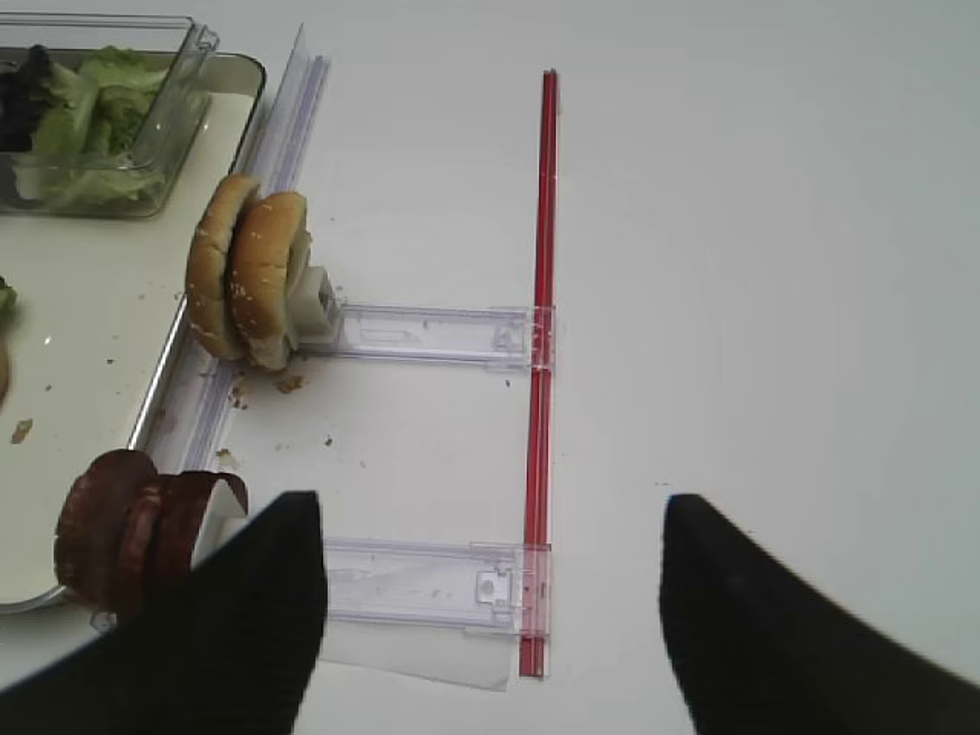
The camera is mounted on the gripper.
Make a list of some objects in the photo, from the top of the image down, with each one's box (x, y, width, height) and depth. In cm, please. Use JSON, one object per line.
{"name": "clear plastic container", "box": [0, 12, 217, 205], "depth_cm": 42.7}
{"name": "clear plastic dispenser rail", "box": [248, 26, 81, 168], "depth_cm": 47.6}
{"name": "green lettuce", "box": [78, 46, 89, 47], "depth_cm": 48.1}
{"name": "metal tray", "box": [0, 54, 266, 560], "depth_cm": 39.9}
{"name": "green lettuce", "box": [32, 63, 66, 95], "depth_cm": 43.9}
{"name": "red strip", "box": [519, 70, 40, 608], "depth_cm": 36.5}
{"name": "green lettuce", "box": [96, 86, 59, 67], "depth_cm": 46.6}
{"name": "green lettuce", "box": [84, 118, 29, 38], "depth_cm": 45.3}
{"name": "green lettuce", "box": [47, 170, 118, 40], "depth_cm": 42.8}
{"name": "dark brown bun", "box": [185, 175, 75, 185], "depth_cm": 33.1}
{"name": "dark brown bun", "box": [230, 191, 81, 180], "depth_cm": 32.0}
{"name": "green lettuce", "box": [0, 277, 17, 46], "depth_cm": 39.1}
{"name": "clear plastic dispenser rail", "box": [299, 303, 254, 68], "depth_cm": 40.2}
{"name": "dark brown bun", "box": [54, 450, 104, 161], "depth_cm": 26.7}
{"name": "dark brown bun", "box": [147, 472, 101, 122], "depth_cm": 29.3}
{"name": "clear plastic dispenser rail", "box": [325, 539, 226, 98], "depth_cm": 32.7}

